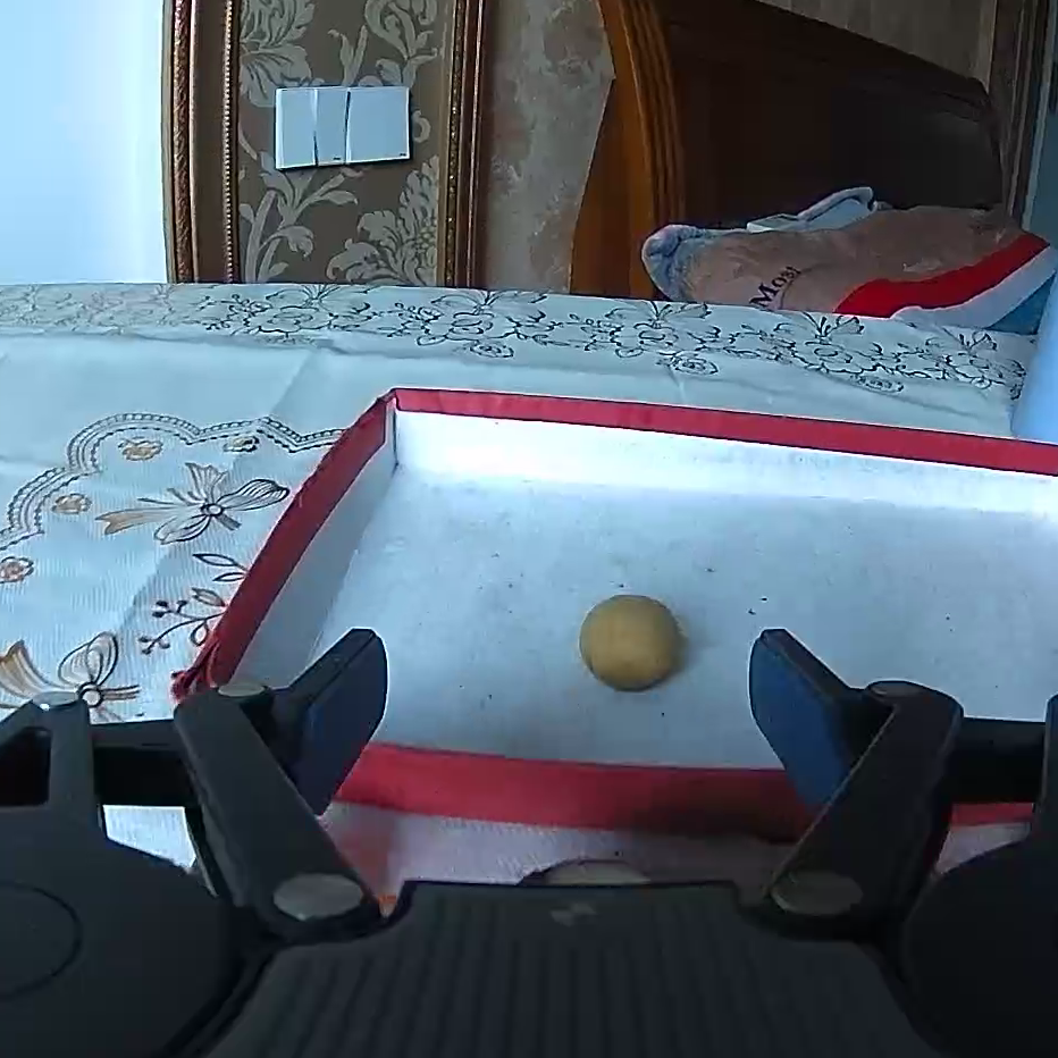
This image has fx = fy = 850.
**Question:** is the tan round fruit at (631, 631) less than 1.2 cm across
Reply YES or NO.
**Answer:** NO

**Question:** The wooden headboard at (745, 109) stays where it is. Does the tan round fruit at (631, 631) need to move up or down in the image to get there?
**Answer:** up

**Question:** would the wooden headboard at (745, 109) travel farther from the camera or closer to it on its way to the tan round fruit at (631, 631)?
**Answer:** closer

